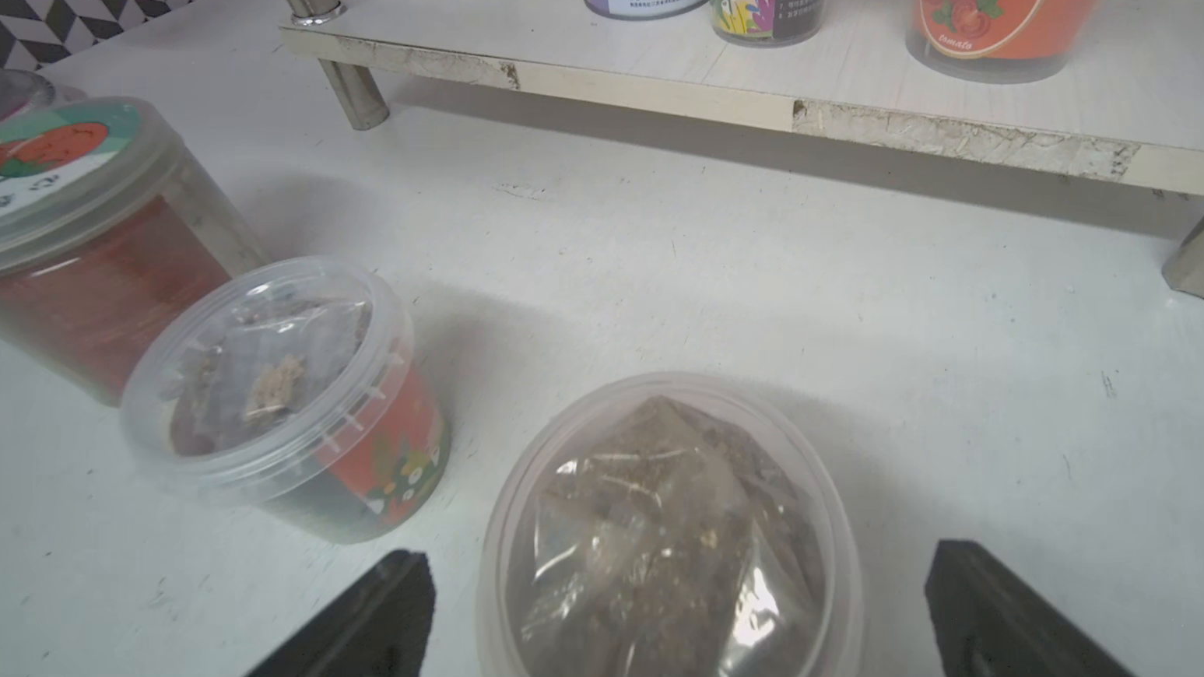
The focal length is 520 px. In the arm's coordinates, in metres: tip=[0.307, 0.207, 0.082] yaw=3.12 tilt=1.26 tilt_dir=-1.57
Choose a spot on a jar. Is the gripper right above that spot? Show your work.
Jar: at (61, 222)
Going straight down, the gripper lands at: (676, 581)
Offset right in the image ≈ -0.188 m
Offset up in the image ≈ 0.092 m
Image right, in the arm's axes = (cos(yaw), sin(yaw)) = (cos(3.12), sin(3.12)) = (-1.000, 0.022)
Image up, in the arm's axes = (-sin(yaw), cos(yaw)) = (-0.022, -1.000)
Move = offset right · image right + offset up · image up = -0.188 · (-1.000, 0.022) + 0.092 · (-0.022, -1.000) = (0.186, -0.096) m
New position = tip + move = (0.307, 0.207) + (0.186, -0.096) = (0.493, 0.111) m
Distance to move = √(0.186² + (-0.096)²) = 0.209 m
Lined up (within 0.02 m)? 0.209 ≥ 0.02, so no
